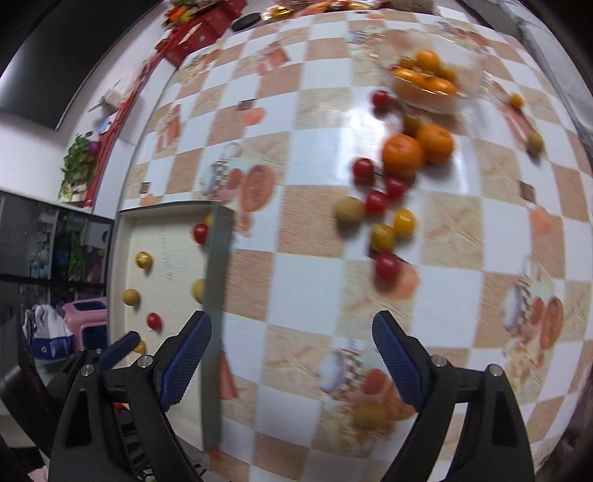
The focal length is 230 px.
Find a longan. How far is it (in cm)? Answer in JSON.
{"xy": [349, 210], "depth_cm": 17.1}
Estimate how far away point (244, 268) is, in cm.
22.1
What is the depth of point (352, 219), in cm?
17.2
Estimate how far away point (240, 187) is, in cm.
23.5
